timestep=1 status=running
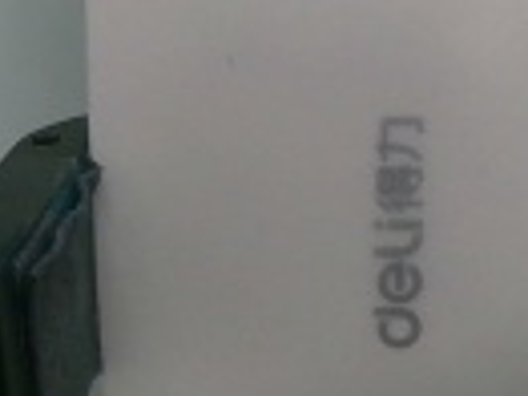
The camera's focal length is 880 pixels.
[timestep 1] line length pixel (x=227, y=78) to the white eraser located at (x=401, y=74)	1.7 centimeters
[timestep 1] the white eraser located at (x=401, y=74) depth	8.5 centimeters
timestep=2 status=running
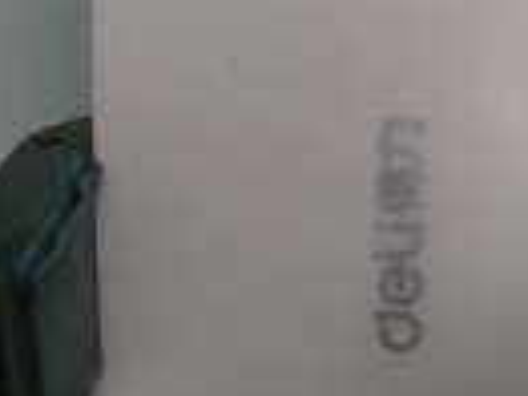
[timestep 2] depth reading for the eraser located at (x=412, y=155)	8.6 centimeters
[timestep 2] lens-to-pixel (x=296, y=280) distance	8.8 centimeters
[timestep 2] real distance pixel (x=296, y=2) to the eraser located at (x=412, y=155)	1.9 centimeters
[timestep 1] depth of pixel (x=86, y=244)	8.6 centimeters
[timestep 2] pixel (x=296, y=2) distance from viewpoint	8.6 centimeters
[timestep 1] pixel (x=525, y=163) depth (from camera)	8.5 centimeters
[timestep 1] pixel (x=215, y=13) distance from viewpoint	8.6 centimeters
